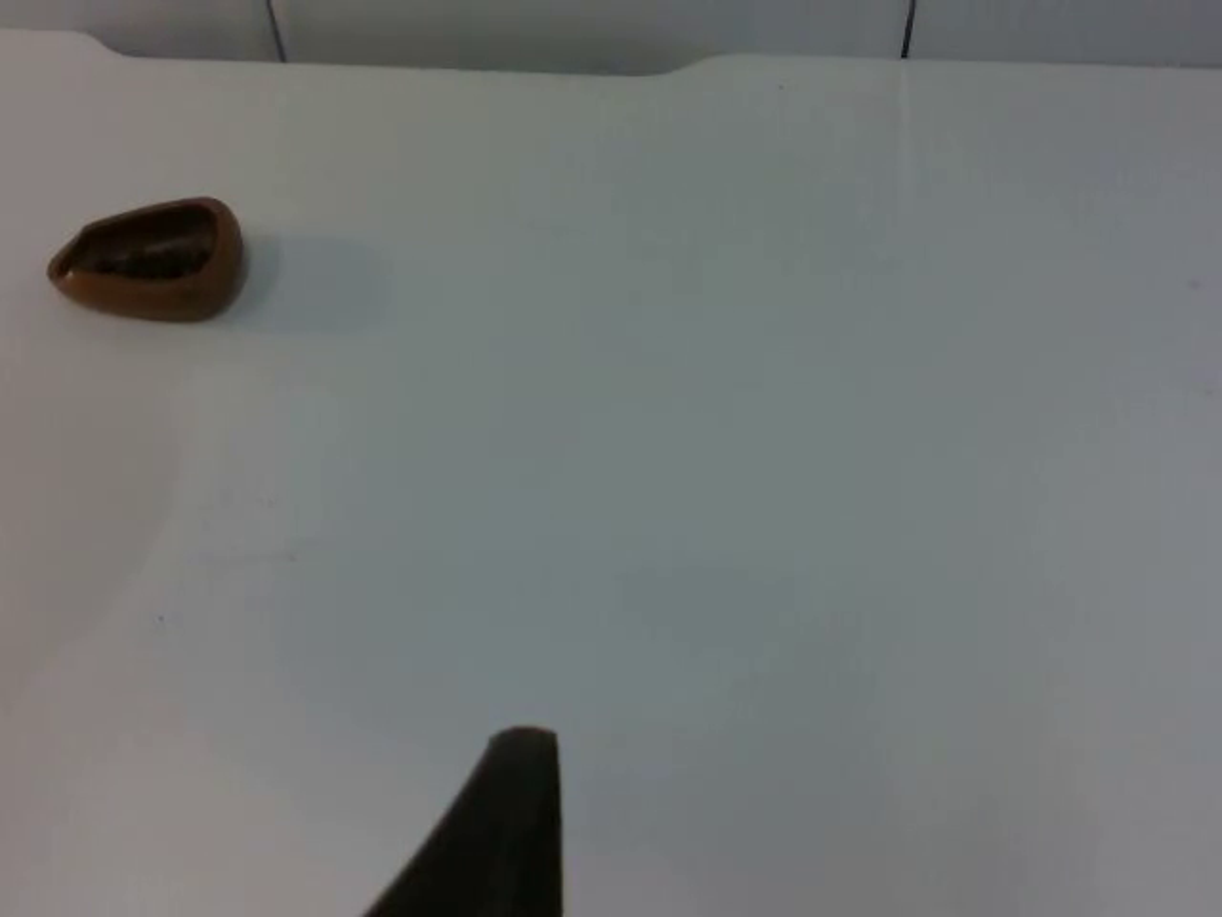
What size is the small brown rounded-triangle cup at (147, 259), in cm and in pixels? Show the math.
True span ≈ 9.5 cm
Edges: (52, 259), (241, 259)
Span in pixels = 241 − 52 = 189 px
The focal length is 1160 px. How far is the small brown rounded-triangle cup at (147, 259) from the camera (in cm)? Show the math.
Depth = focal length × true span ÷ span in pixels = 1160 × 9.5 ÷ 189 = 58.3 cm
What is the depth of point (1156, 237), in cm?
60.2
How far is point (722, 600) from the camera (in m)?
0.463
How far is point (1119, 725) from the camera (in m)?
0.424
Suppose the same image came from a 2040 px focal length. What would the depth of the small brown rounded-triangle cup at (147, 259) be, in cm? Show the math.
Depth = focal length × true span ÷ span in pixels = 2040 × 9.5 ÷ 189 = 102.5 cm
